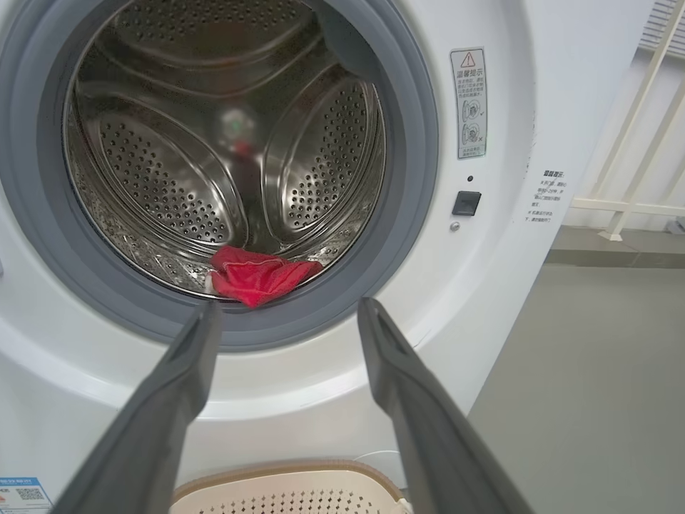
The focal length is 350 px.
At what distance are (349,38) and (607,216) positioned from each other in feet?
5.733

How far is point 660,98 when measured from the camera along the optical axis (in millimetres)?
1365

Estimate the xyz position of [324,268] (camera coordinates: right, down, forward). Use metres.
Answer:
(-0.021, 0.014, 0.387)

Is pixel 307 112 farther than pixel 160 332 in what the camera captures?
Yes

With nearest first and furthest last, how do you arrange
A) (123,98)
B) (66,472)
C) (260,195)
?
(66,472)
(123,98)
(260,195)

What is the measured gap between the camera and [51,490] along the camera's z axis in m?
0.347

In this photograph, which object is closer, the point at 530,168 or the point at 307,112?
the point at 530,168

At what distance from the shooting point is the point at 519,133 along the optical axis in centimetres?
28.9

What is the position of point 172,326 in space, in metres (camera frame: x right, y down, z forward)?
(-0.157, 0.065, 0.308)

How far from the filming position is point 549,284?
3.998 feet

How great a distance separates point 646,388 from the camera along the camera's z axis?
0.842m

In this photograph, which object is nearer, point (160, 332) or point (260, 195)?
point (160, 332)

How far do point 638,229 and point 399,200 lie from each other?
5.984ft

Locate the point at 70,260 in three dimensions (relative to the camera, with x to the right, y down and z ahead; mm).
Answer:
(-215, 4, 251)

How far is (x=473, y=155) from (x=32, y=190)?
338mm

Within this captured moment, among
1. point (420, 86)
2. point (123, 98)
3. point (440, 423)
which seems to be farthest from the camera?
point (123, 98)

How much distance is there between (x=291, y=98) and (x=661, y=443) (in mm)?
926

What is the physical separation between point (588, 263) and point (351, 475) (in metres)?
1.368

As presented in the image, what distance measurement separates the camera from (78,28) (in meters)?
0.187

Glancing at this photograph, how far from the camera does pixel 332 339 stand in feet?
1.189

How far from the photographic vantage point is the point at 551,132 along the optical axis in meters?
0.286

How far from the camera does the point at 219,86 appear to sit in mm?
502

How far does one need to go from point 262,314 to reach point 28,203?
219 mm
